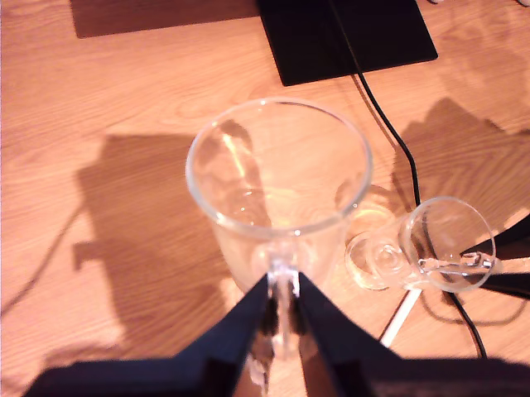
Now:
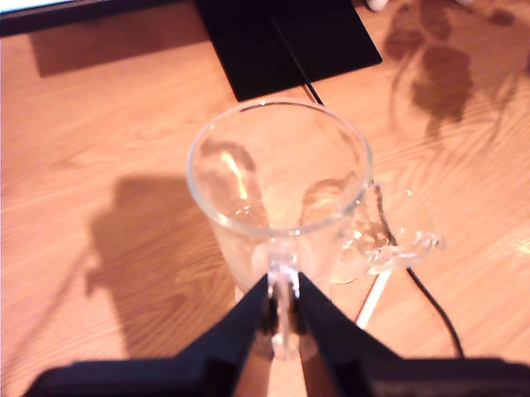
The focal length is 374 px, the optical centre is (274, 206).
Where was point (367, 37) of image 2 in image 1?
[424, 30]
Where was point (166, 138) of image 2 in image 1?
[205, 118]
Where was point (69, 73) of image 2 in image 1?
[108, 36]
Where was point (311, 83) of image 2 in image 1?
[363, 74]
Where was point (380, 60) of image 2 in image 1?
[436, 56]
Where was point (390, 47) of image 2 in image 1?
[447, 43]
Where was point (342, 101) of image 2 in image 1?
[391, 96]
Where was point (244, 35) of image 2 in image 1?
[296, 13]
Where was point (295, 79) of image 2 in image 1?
[345, 68]
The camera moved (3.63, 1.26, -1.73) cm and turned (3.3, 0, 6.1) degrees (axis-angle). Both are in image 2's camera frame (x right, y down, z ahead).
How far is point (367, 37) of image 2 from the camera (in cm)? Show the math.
Same point in image 1: (424, 30)
Lens distortion: small
Without the rotation = (424, 30) rotated by (-3.3, 0, -6.1) degrees = (402, 41)
Shift in x = 402 - 367 = 35 px
Pixels from centre = 402 - 274 = 128 px
Depth = (focal length · move right - pixels from centre · move ahead) / shift = (374 · 3.63 - 128 · (-1.73)) / 35 = (1357.62 - (-221.44)) / 35 = 1579.06 / 35 = 45.1 cm
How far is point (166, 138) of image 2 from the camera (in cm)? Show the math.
Same point in image 1: (205, 118)
Lens distortion: small
Without the rotation = (205, 118) rotated by (-3.3, 0, -6.1) degrees = (198, 148)
Shift in x = 198 - 166 = 32 px
Pixels from centre = 198 - 274 = -76 px
Depth = (focal length · move right - pixels from centre · move ahead) / shift = (374 · 3.63 - (-76) · (-1.73)) / 32 = (1357.62 - 131.48) / 32 = 1226.14 / 32 = 38.3 cm
